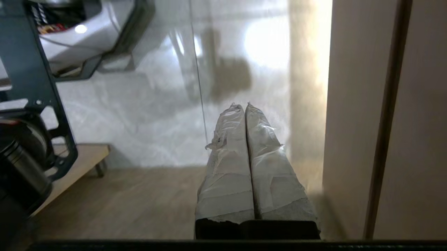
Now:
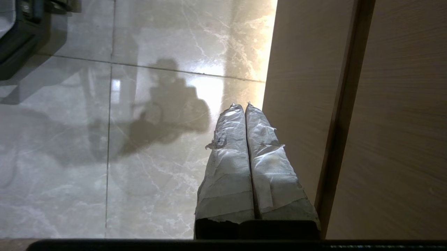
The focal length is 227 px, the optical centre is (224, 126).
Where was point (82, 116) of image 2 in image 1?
[178, 71]
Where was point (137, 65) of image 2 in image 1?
[212, 17]
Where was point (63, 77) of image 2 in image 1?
[159, 42]
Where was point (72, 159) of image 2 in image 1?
[177, 106]
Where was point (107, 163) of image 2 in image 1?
[201, 105]
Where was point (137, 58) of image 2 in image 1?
[211, 12]
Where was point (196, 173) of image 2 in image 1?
[274, 104]
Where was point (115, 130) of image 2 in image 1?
[203, 78]
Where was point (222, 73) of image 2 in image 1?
[286, 7]
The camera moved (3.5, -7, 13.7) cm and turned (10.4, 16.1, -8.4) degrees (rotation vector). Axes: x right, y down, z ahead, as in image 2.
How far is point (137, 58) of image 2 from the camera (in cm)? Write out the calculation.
Match in image 1: (211, 12)
Lens distortion: small
With the camera's turn undone = (211, 12) rotated by (-10.4, -16.1, 8.4) degrees = (162, 51)
Disparity in x = 162 - 137 = 25 px
Pixels from centre = 162 - 224 = -62 px
Depth = (focal length * move right - pixels from centre * move ahead) / disparity = (227 * 3.5 - (-62) * 13.7) / 25 = (794.5 - (-849.4)) / 25 = 1643.9 / 25 = 65.8 cm
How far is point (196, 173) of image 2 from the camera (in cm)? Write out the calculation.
Match in image 1: (274, 104)
Lens distortion: small
With the camera's turn undone = (274, 104) rotated by (-10.4, -16.1, 8.4) degrees = (209, 148)
Disparity in y = 148 - 173 = -25 px
Pixels from centre = 148 - 126 = 22 px
Depth = (focal length * move down - pixels from centre * move ahead) / disparity = (227 * (-7) - 22 * 13.7) / (-25) = (-1589 - 301.4) / (-25) = -1890.4 / (-25) = 75.6 cm
